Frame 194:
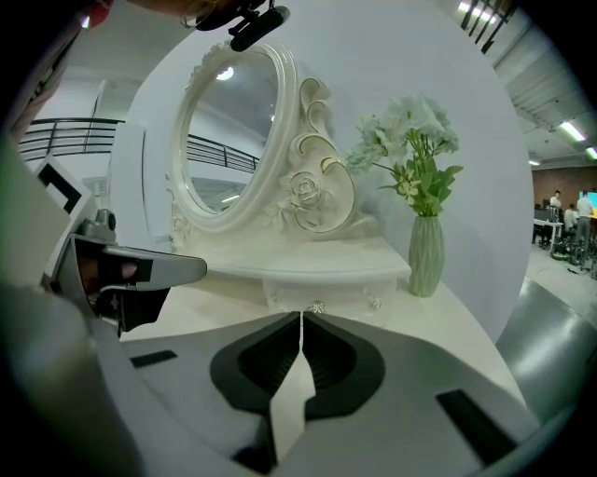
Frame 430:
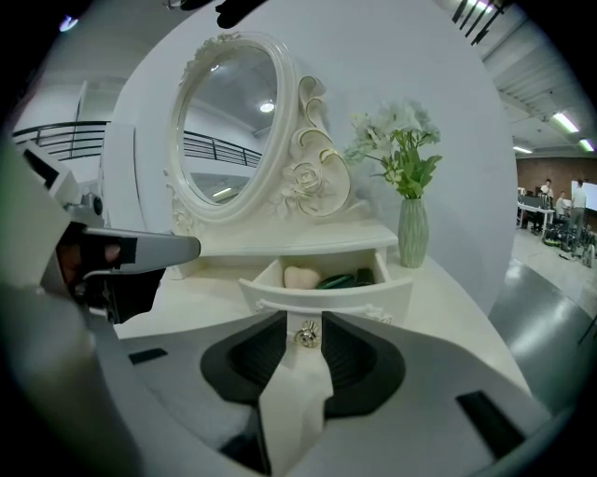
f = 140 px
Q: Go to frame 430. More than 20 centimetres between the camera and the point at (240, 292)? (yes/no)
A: Yes
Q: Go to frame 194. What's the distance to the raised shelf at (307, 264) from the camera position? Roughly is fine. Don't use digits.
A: Sixteen centimetres
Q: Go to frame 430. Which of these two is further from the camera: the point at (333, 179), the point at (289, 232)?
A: The point at (289, 232)
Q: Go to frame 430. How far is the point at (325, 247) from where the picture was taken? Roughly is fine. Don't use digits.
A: Seventeen centimetres
